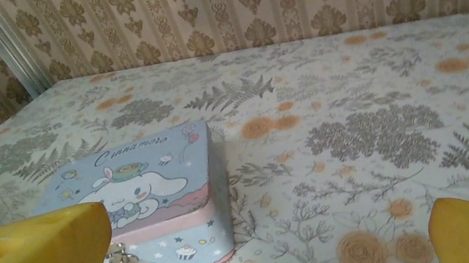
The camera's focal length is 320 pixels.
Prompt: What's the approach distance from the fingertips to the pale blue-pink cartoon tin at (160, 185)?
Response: 15.4 cm

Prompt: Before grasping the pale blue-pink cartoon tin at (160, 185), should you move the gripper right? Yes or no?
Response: No

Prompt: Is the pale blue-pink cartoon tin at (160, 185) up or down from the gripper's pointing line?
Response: Down

